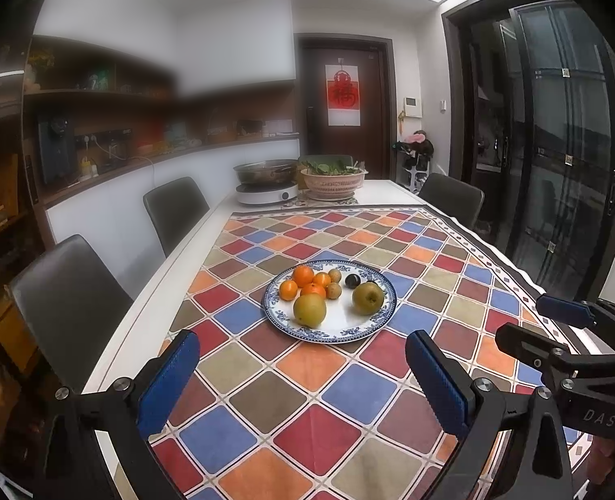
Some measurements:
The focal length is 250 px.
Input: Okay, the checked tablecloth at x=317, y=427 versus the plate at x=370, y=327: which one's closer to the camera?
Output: The checked tablecloth
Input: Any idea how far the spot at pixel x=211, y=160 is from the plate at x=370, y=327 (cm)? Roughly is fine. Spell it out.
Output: Two hundred two centimetres
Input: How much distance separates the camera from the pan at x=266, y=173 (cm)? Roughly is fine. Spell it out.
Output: Eighty-seven centimetres
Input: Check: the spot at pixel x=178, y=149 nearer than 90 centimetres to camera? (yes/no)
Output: No
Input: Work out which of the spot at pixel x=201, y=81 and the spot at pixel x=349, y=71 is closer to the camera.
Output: The spot at pixel x=201, y=81
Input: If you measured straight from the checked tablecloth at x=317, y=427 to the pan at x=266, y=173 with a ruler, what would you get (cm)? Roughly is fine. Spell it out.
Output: Eighty-one centimetres
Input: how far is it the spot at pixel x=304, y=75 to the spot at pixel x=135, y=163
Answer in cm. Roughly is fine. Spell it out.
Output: One hundred eighty-one centimetres
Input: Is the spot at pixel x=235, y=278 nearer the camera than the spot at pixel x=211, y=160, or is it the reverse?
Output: The spot at pixel x=235, y=278
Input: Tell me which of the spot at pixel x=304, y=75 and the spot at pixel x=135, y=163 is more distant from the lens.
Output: The spot at pixel x=304, y=75
